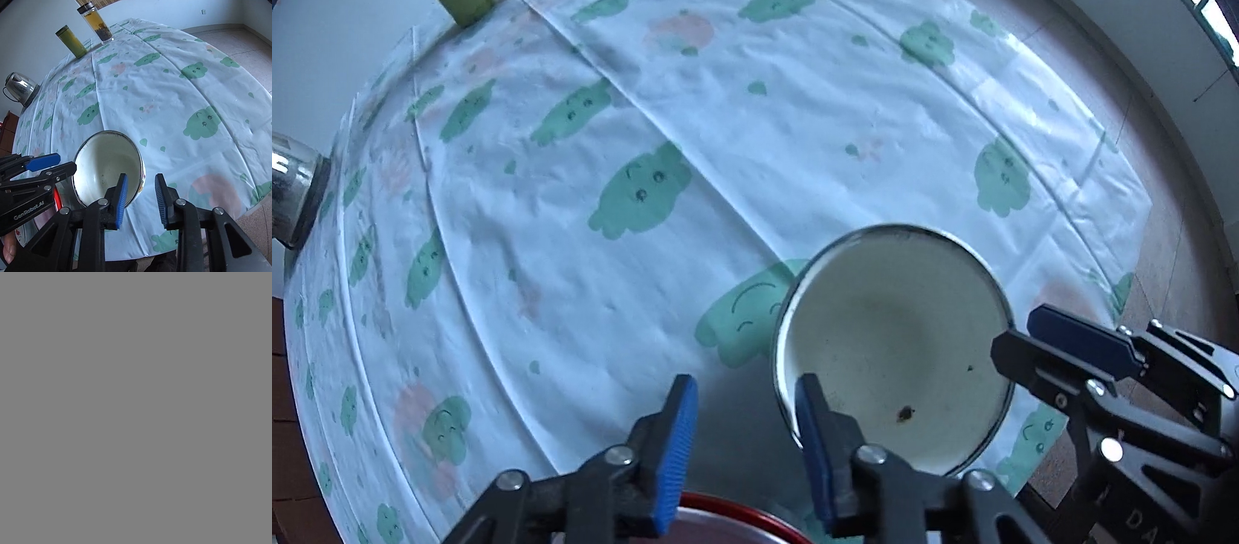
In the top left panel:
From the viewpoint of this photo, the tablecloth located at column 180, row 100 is 0.198 m away.
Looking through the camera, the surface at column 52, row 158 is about 0.158 m away.
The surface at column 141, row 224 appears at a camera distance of 0.146 m.
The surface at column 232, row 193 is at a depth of 0.118 m.
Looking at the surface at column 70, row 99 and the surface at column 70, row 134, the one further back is the surface at column 70, row 99.
